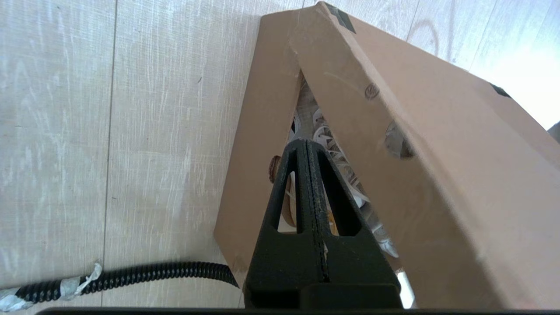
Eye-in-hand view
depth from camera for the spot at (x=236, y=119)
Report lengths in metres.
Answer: 0.289 m
